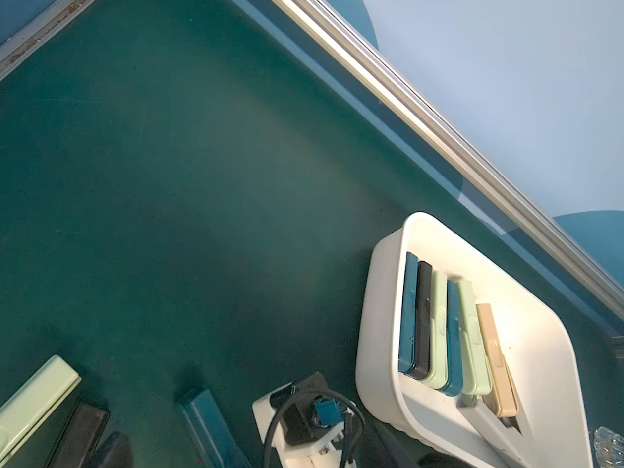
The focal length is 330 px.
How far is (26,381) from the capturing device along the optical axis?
0.638 ft

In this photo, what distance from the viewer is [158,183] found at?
0.31 meters

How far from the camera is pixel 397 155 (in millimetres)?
575

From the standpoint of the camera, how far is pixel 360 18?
0.47 meters

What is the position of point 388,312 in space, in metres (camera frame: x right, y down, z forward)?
(0.074, 0.076, 0.368)

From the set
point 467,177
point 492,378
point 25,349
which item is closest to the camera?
point 25,349

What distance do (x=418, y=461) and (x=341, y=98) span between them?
1.503 ft

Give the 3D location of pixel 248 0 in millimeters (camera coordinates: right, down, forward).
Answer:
(-92, -308, 458)

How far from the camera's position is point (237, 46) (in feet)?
1.42

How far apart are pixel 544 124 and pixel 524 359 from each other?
32.5 cm

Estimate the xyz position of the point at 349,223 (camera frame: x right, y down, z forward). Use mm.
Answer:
(45, -13, 458)

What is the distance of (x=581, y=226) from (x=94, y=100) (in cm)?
77.8

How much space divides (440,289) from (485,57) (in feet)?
0.95

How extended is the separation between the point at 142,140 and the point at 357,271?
292 mm

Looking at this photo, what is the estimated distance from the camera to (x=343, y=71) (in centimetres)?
51.3

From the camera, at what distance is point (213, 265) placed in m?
0.32

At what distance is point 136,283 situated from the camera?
0.27 m

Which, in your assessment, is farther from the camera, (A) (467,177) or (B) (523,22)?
(A) (467,177)

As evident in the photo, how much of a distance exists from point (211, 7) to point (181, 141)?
211 mm

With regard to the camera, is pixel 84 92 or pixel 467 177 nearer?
pixel 84 92

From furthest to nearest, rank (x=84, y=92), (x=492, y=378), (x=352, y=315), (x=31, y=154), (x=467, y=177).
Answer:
(x=467, y=177) > (x=492, y=378) > (x=352, y=315) > (x=84, y=92) > (x=31, y=154)

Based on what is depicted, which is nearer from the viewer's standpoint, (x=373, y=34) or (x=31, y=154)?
(x=31, y=154)

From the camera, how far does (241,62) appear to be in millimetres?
428
